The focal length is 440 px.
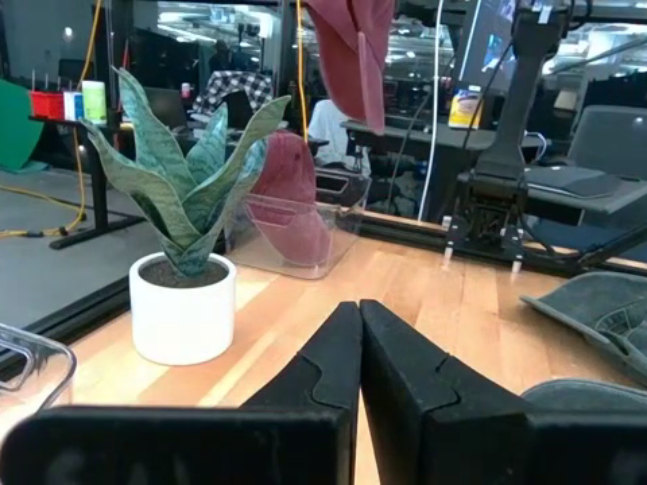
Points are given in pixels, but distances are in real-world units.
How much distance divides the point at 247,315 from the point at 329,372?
428 millimetres

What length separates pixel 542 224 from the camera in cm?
104.2

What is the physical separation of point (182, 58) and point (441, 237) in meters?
3.84

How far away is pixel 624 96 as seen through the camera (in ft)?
10.70

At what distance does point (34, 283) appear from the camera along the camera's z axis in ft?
7.17

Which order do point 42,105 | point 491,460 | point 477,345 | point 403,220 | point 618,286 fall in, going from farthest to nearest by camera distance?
point 42,105 > point 403,220 > point 618,286 > point 477,345 > point 491,460

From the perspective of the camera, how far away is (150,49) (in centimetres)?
382.2

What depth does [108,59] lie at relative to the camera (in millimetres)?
2955

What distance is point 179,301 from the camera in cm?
36.7

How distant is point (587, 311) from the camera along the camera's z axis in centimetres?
54.6

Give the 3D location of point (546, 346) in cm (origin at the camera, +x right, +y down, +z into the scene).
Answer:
(24.8, 11.6, 48.8)

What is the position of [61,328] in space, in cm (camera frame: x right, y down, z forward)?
(-24.4, 8.0, 39.6)

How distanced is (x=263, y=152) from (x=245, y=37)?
4012 mm

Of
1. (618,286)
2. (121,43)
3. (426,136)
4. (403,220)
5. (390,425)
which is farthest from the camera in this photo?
(121,43)

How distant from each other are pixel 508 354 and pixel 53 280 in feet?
7.88

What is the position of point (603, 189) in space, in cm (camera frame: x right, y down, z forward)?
(66.0, -12.5, 104.0)

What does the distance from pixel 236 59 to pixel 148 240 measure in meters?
1.97

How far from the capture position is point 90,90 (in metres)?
2.27

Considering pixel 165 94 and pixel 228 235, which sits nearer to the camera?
pixel 228 235

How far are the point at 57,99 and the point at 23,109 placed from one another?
169.1 cm

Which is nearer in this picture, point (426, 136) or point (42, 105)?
point (426, 136)

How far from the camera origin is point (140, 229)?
309.7 cm

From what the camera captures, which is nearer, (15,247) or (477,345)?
(477,345)
